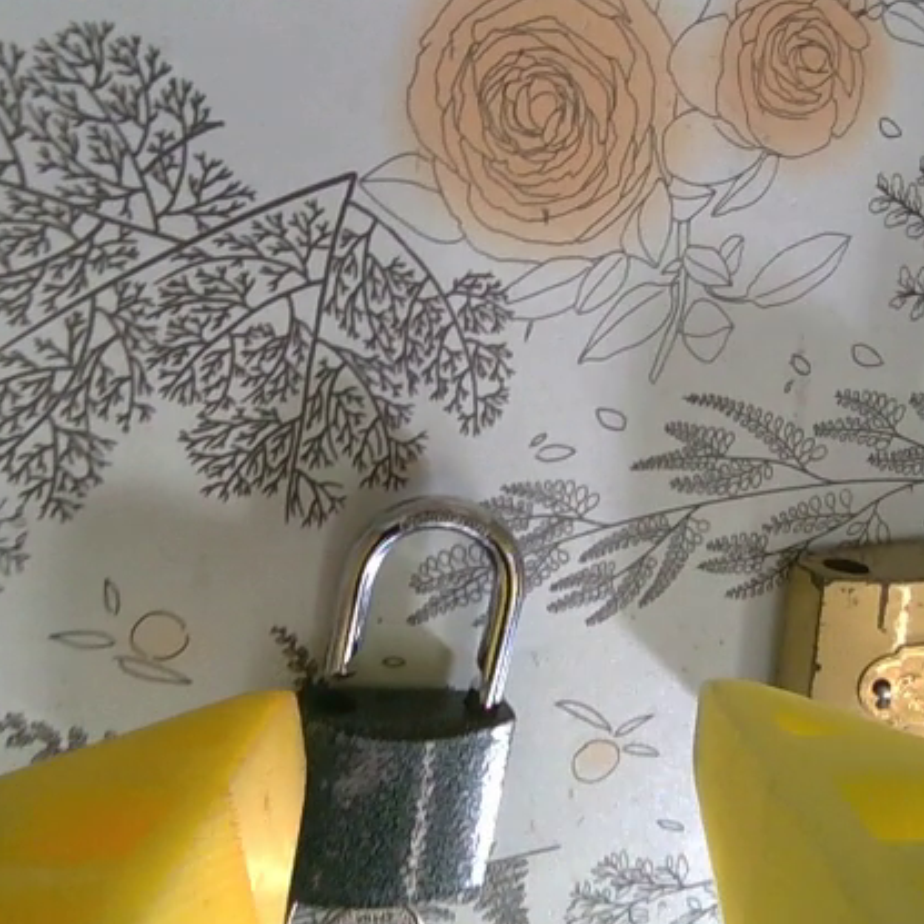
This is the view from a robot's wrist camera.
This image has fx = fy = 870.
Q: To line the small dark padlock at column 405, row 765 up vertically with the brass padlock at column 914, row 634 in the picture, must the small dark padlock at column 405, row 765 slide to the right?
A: Yes.
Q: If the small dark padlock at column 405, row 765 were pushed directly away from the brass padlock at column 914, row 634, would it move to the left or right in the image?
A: Left.
